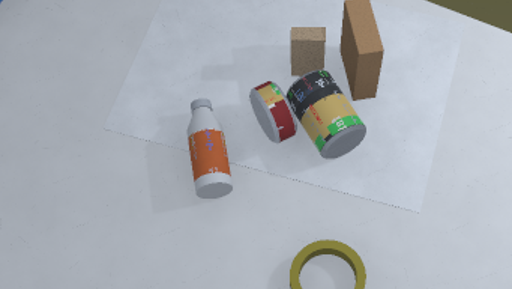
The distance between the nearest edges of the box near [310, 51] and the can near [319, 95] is 2.3 centimetres.
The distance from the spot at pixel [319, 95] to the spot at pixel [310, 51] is 8.0 centimetres.
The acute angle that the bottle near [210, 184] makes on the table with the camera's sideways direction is 81 deg.
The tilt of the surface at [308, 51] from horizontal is 90 deg.
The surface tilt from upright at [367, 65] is 0 deg.
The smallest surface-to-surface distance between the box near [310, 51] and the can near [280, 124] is 5.3 centimetres.
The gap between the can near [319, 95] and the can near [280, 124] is 1.1 centimetres.
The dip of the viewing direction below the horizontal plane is 62 deg.
